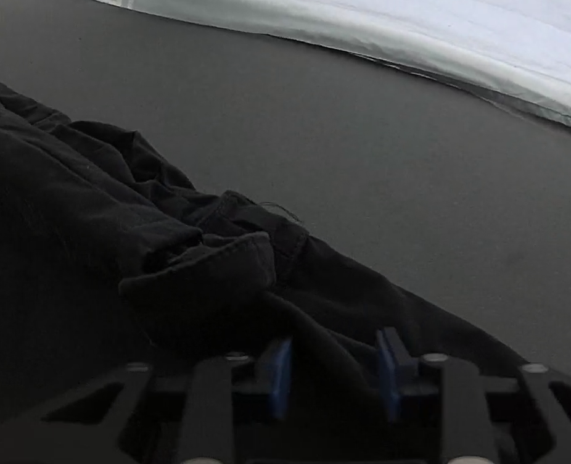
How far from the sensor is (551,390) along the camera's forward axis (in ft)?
0.25

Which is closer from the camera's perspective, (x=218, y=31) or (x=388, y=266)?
(x=388, y=266)

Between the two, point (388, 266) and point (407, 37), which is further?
point (407, 37)

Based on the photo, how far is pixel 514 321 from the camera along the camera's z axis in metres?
0.24

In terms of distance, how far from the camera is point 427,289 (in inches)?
9.84

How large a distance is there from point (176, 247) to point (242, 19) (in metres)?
0.33

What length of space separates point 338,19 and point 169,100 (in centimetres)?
16.3

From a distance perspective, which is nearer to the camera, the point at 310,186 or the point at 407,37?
the point at 310,186

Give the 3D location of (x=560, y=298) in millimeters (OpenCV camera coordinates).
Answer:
(172, 43, 252)

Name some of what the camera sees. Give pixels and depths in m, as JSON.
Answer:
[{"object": "table", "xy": [454, 179], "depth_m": 0.308}]

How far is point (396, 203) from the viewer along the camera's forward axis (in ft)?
0.95

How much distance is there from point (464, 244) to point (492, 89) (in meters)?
0.19

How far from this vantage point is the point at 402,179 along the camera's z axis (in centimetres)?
30.3

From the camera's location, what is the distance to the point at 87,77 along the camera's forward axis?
13.47 inches

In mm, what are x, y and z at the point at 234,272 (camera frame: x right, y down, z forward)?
(-15, 12, 138)

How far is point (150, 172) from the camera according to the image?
0.19m

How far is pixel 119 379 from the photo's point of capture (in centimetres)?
8.7

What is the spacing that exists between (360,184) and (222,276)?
17.8 centimetres
